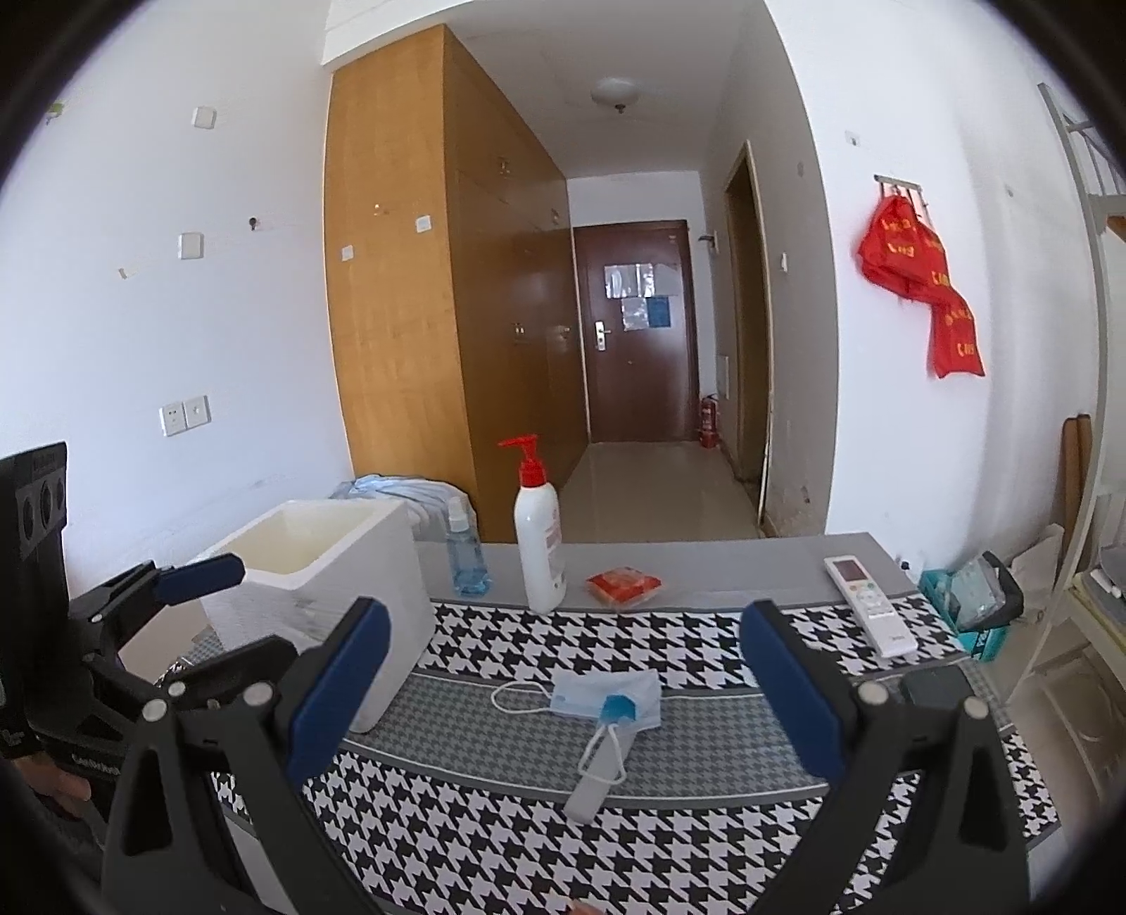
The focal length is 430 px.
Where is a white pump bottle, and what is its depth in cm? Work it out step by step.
Location: (539, 543)
Edges: (514, 528), (560, 520)
Size in pixels = sqrt((560 - 514)**2 + (528 - 520)**2) = 47 px
True size ~ 5.0 cm
Distance from the camera = focal length * true size / size in pixels = 430 * 5.0 / 47 = 45.7 cm
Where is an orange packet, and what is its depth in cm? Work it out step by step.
Location: (623, 585)
Edges: (593, 595), (657, 578)
Size in pixels = sqrt((657 - 593)**2 + (595 - 578)**2) = 66 px
True size ~ 7.7 cm
Distance from the camera = focal length * true size / size in pixels = 430 * 7.7 / 66 = 50.2 cm
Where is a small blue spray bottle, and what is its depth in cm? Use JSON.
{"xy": [465, 553], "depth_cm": 51.1}
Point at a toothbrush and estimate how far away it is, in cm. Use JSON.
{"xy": [599, 768], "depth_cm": 26.6}
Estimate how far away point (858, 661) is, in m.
0.32
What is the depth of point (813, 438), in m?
1.40
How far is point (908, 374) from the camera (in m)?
1.04
